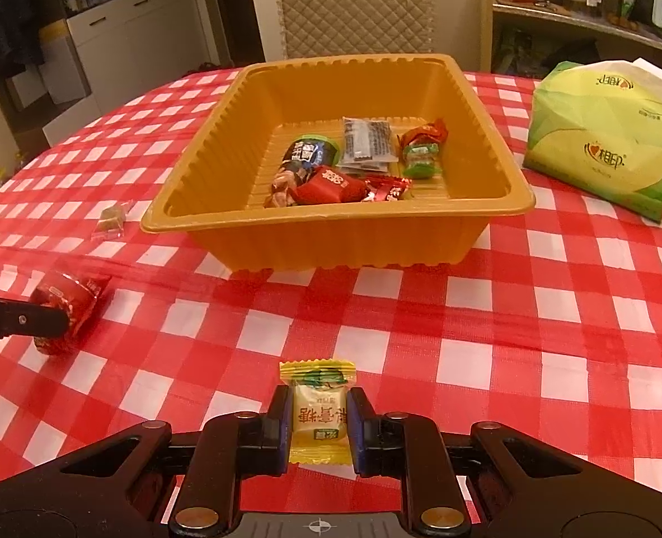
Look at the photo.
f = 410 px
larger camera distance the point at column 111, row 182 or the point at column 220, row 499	point at column 111, row 182
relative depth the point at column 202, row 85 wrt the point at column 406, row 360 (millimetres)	371
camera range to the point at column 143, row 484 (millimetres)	65
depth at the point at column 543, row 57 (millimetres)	1026
